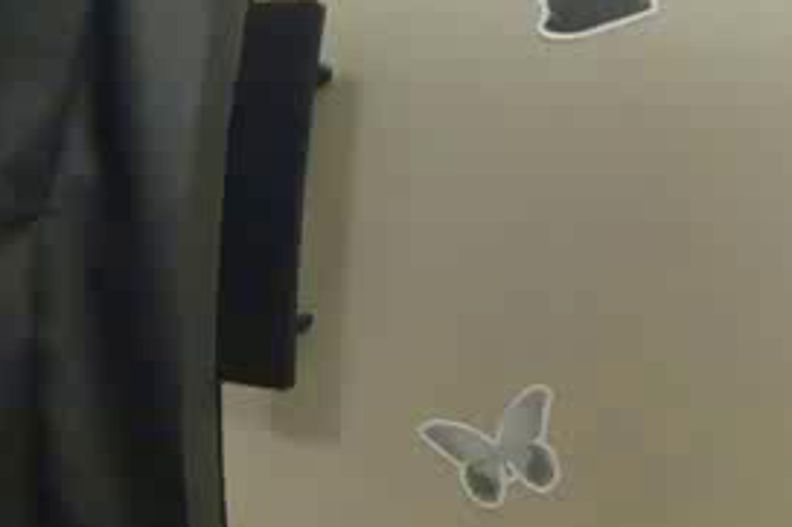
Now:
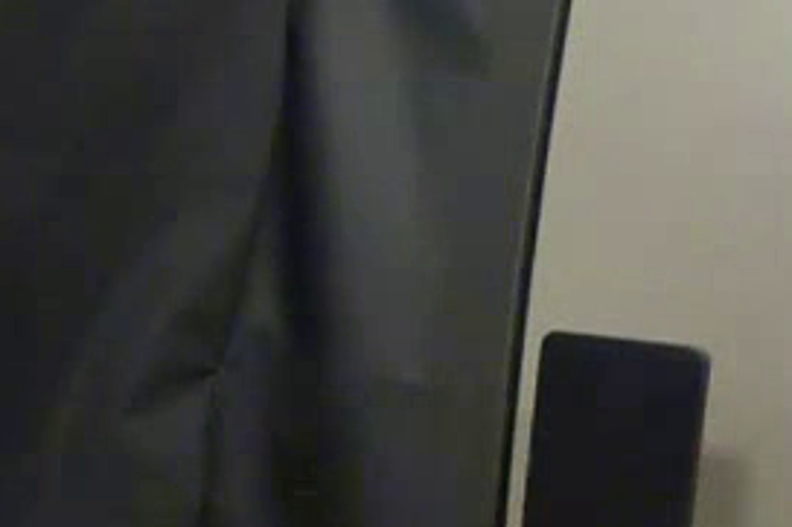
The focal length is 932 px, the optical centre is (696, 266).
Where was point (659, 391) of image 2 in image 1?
[300, 26]
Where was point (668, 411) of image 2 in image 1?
[304, 35]
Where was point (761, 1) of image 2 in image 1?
out of view
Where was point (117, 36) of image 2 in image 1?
out of view
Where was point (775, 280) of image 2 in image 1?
out of view
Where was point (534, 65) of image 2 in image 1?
out of view
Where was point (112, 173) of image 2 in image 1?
out of view
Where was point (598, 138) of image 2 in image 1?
out of view
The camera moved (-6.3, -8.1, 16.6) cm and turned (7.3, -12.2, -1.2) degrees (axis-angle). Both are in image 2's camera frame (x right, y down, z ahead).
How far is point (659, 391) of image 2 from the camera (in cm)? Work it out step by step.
Same point in image 1: (300, 26)
Lens distortion: too large to triangulate
Estimated depth ≈ 15.7 cm
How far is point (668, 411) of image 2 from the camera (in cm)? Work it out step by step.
Same point in image 1: (304, 35)
Lens distortion: too large to triangulate
Estimated depth ≈ 15.7 cm
